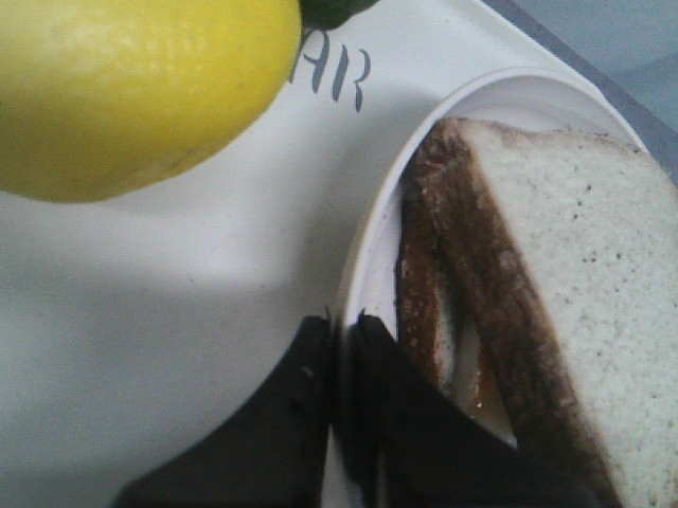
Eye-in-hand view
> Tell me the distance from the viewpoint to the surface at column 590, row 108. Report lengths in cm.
19.4
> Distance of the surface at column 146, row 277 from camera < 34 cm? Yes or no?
yes
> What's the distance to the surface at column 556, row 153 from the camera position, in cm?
16.0
